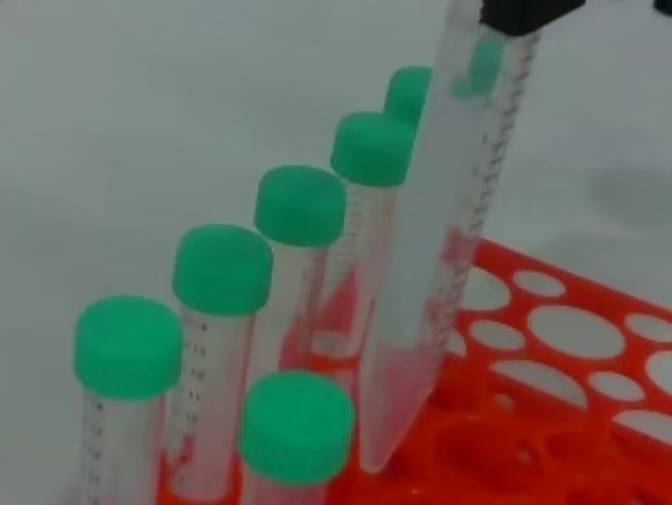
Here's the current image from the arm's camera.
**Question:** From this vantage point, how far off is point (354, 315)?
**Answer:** 38 centimeters

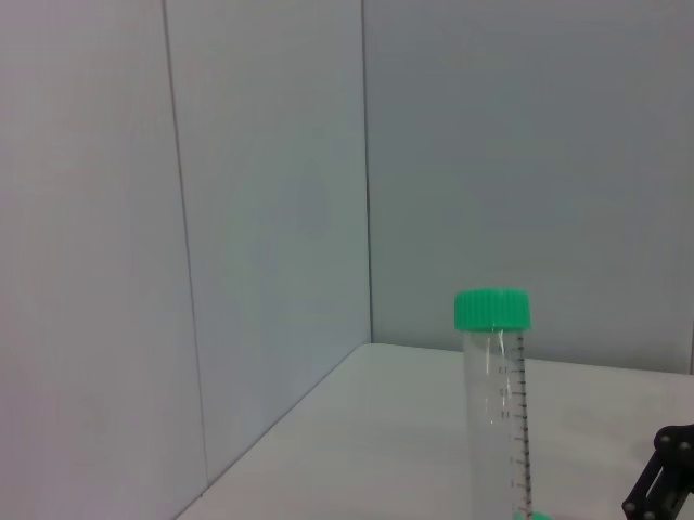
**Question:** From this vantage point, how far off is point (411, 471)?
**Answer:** 57 centimeters

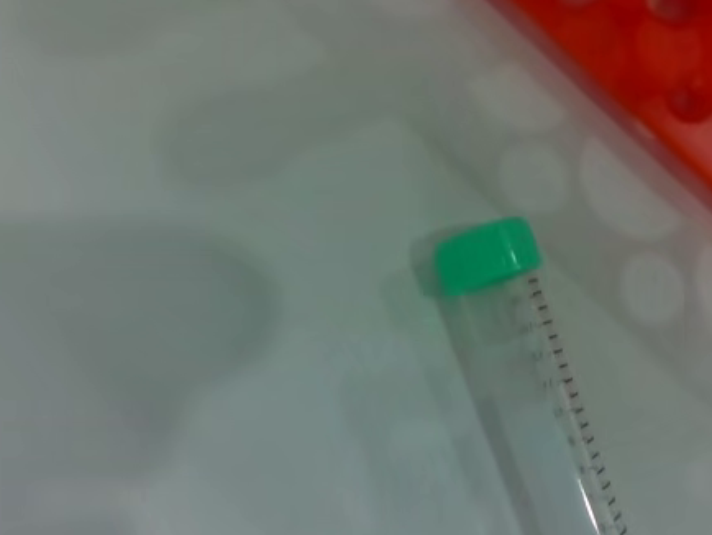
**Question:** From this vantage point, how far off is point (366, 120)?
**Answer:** 22 centimeters

